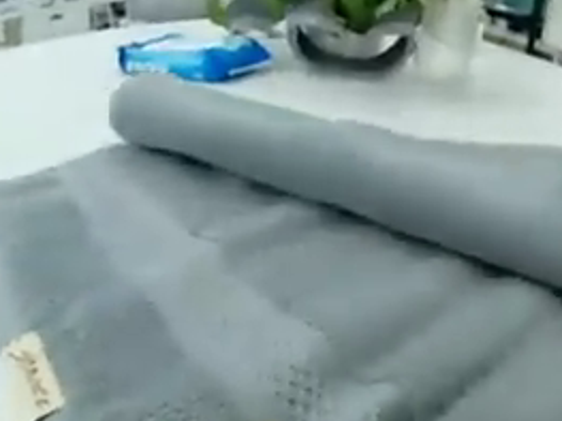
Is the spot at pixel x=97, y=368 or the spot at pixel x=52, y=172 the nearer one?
The spot at pixel x=97, y=368, by the look of it.

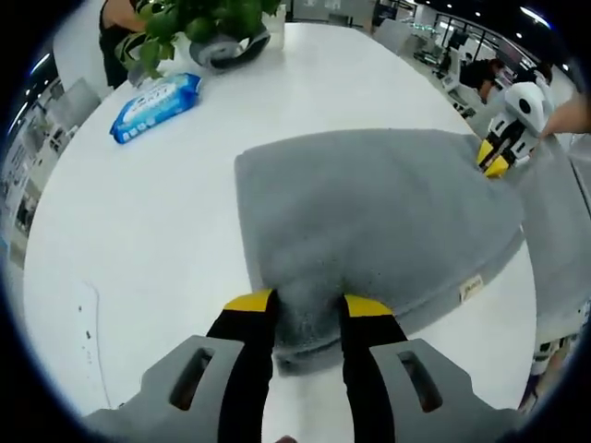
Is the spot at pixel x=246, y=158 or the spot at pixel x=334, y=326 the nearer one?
The spot at pixel x=334, y=326, by the look of it.

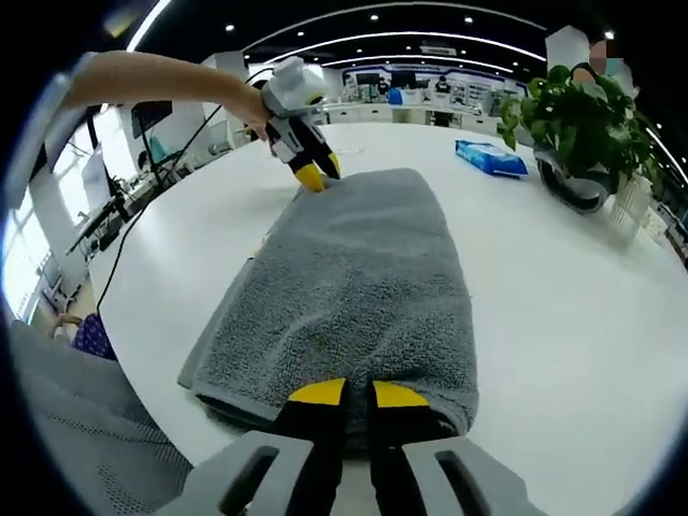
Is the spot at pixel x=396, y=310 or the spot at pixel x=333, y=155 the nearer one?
The spot at pixel x=396, y=310, by the look of it.

